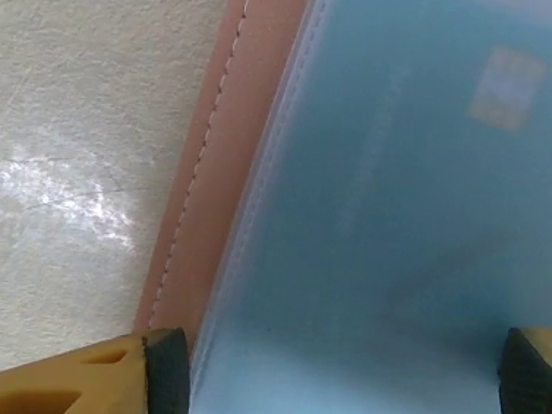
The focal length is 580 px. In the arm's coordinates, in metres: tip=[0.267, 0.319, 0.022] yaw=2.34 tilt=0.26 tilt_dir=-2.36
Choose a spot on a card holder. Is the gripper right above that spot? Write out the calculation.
Card holder: at (239, 100)
Spot straight below the gripper: (344, 353)
Offset right in the image ≈ -0.017 m
Offset up in the image ≈ 0.041 m
Image right, in the arm's axes = (cos(yaw), sin(yaw)) = (cos(2.34), sin(2.34)) = (-0.696, 0.718)
Image up, in the arm's axes = (-sin(yaw), cos(yaw)) = (-0.718, -0.696)
Move = offset right × image right + offset up × image up = -0.017 × (-0.696, 0.718) + 0.041 × (-0.718, -0.696) = (-0.018, -0.041) m
New position = tip + move = (0.267, 0.319) + (-0.018, -0.041) = (0.249, 0.278) m
Distance to move = √((-0.018)² + (-0.041)²) = 0.045 m
Lined up (within 0.02 m)? 0.045 ≥ 0.02, so no
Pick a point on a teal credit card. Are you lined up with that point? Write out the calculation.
Teal credit card: at (491, 195)
Spot straight below the gripper: (344, 353)
Offset right in the image ≈ 0.022 m
Offset up in the image ≈ 0.029 m
Image right, in the arm's axes = (cos(yaw), sin(yaw)) = (cos(2.34), sin(2.34)) = (-0.696, 0.718)
Image up, in the arm's axes = (-sin(yaw), cos(yaw)) = (-0.718, -0.696)
Move = offset right × image right + offset up × image up = 0.022 × (-0.696, 0.718) + 0.029 × (-0.718, -0.696) = (-0.036, -0.004) m
New position = tip + move = (0.267, 0.319) + (-0.036, -0.004) = (0.231, 0.315) m
Distance to move = √((-0.036)² + (-0.004)²) = 0.036 m
Lined up (within 0.02 m)? 0.036 ≥ 0.02, so no
